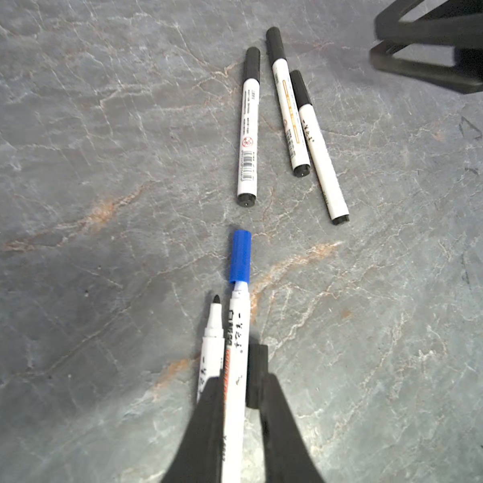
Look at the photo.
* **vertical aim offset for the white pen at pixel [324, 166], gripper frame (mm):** 34 up
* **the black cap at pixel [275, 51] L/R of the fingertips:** right
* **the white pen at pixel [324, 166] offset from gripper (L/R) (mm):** 77 right
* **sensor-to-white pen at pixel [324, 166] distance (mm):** 233
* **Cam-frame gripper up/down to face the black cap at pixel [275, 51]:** up
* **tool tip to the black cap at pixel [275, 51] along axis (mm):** 231
